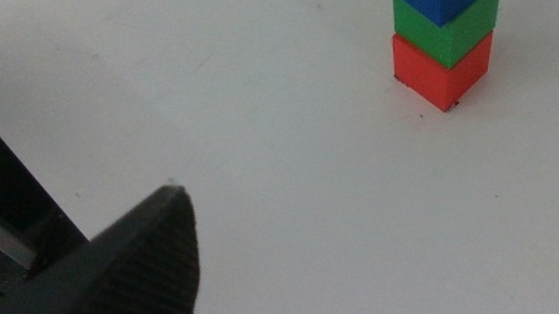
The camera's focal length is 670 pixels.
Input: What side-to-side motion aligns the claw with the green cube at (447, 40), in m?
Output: 0.044 meters to the right
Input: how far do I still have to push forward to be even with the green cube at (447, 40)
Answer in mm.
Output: 295 millimeters
